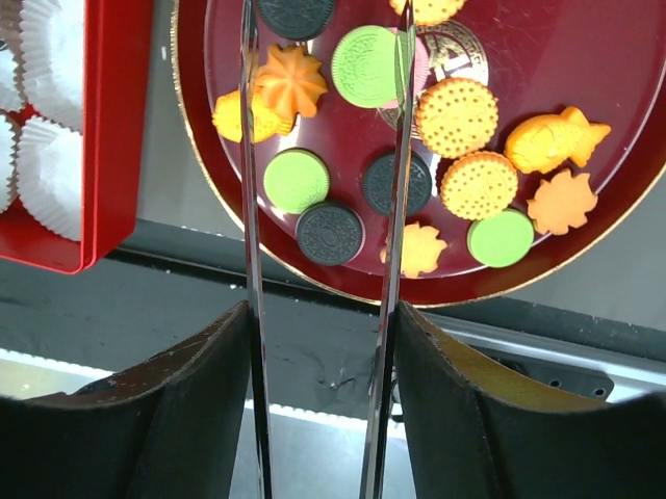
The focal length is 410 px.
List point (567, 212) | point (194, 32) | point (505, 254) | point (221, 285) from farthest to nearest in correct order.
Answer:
1. point (221, 285)
2. point (505, 254)
3. point (567, 212)
4. point (194, 32)

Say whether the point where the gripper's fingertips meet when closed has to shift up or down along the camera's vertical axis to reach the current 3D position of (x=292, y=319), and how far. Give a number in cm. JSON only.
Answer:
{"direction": "down", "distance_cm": 3.5}

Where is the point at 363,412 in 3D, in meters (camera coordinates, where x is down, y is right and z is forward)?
(0.145, 0.028, 0.370)

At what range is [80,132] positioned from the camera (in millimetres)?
255

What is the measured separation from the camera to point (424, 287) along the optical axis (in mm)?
303

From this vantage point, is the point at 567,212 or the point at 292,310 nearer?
the point at 567,212

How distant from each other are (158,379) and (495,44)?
25.7cm

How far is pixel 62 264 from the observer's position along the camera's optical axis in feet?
0.868

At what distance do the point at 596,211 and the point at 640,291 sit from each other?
0.307 feet

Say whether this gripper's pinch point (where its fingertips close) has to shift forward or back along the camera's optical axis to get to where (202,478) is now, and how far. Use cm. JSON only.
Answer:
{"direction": "back", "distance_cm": 6.3}

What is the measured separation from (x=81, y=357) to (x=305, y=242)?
9.54 inches

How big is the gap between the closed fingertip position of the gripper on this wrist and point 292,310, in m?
0.190

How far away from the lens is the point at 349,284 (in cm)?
29.9

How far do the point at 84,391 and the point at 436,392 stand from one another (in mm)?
69

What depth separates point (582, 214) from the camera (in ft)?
0.881

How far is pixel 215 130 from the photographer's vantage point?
0.880 feet

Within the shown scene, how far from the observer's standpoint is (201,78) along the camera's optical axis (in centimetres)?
25.1

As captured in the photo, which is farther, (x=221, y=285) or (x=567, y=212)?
(x=221, y=285)

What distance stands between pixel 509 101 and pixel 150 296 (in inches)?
11.90

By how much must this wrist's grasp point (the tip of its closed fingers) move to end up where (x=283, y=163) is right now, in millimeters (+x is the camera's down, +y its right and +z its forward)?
(-79, -29, 121)

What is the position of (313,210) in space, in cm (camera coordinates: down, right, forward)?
(-2.8, -1.3, 27.2)

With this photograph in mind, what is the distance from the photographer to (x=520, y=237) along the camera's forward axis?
0.284 metres

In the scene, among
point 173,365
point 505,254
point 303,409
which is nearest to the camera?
point 173,365

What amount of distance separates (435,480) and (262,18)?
0.242 meters

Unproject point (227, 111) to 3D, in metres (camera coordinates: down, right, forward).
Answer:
(-0.086, -0.064, 0.248)

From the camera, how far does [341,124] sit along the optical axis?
0.265m

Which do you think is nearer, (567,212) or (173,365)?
(173,365)
